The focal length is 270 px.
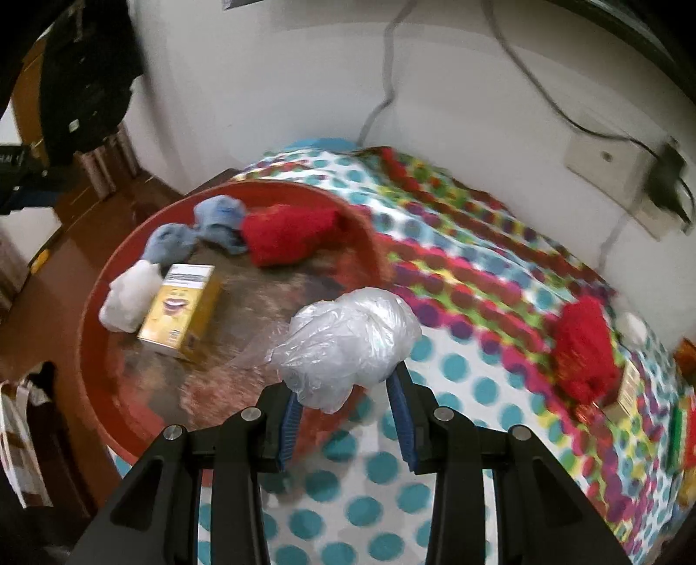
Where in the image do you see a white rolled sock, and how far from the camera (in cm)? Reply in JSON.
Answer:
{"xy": [128, 298], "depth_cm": 19.1}

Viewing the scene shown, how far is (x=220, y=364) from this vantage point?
0.665 feet

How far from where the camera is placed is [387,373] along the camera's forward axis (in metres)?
0.10

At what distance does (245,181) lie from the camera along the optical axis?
302 mm

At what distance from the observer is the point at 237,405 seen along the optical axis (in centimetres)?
18.3

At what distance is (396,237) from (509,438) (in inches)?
9.91

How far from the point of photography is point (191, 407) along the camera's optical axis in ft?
0.58

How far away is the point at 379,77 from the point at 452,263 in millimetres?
288

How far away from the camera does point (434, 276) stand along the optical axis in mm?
259

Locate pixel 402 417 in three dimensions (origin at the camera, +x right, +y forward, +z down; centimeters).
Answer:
(1.9, 8.3, 4.2)

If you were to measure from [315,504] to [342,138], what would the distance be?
1.632ft

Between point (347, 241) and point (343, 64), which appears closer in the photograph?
point (347, 241)

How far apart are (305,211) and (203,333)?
0.14 metres

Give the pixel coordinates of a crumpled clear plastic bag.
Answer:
[348,337]

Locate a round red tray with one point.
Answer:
(100,347)

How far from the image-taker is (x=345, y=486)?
152mm

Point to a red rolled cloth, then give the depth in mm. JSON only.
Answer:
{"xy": [289, 234], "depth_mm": 223}

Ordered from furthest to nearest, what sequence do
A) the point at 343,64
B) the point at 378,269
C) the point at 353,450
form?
1. the point at 343,64
2. the point at 378,269
3. the point at 353,450

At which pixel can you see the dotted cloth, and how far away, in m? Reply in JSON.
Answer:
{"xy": [383, 469], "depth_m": 0.159}

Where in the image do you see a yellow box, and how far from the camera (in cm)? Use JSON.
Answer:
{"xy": [182, 311], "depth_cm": 19.7}

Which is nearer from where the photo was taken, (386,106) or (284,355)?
(284,355)

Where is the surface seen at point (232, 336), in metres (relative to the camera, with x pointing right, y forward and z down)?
(-0.101, 0.219, 0.036)

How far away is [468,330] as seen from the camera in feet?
0.73
